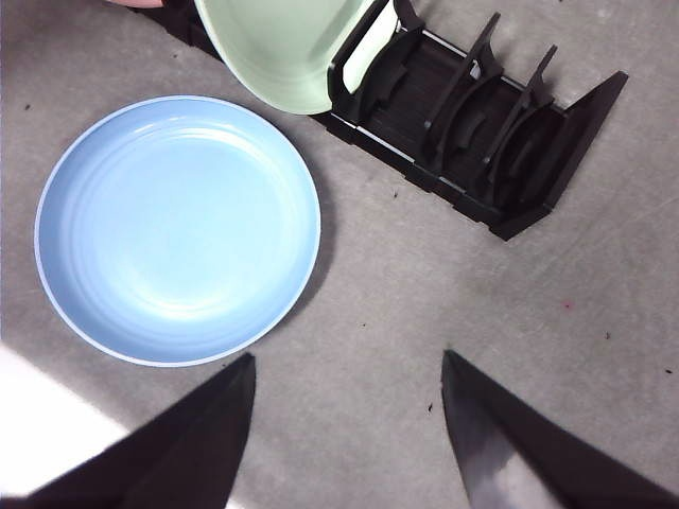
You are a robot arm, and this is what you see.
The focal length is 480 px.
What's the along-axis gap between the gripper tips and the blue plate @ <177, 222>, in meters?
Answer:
0.243 m
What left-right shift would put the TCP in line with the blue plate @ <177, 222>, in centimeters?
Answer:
12.9 cm to the left
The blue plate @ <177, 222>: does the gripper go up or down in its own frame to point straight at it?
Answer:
down
